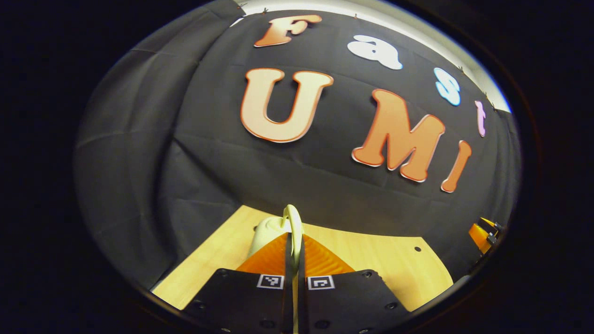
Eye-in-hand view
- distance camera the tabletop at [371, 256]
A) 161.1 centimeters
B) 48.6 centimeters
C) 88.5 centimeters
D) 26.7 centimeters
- B) 48.6 centimeters
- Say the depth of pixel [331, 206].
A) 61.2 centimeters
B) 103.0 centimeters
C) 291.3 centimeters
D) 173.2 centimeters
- A) 61.2 centimeters
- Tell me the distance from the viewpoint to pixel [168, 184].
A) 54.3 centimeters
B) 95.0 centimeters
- A) 54.3 centimeters
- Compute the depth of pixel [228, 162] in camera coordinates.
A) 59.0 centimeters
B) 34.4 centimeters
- A) 59.0 centimeters
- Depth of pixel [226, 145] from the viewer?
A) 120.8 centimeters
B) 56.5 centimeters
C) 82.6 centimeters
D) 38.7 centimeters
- B) 56.5 centimeters
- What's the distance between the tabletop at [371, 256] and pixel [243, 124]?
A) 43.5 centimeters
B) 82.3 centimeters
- B) 82.3 centimeters
